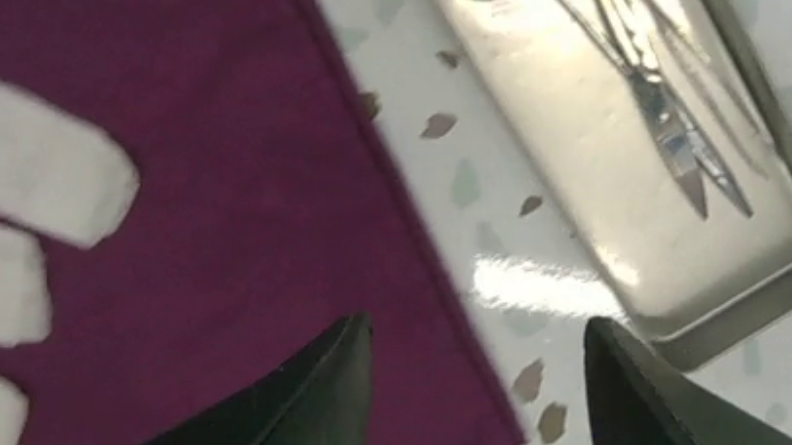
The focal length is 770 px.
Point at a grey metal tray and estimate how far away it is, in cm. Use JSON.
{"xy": [699, 280], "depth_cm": 32.1}
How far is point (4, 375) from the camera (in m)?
0.31
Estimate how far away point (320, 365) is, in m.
0.11
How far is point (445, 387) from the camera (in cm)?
32.4
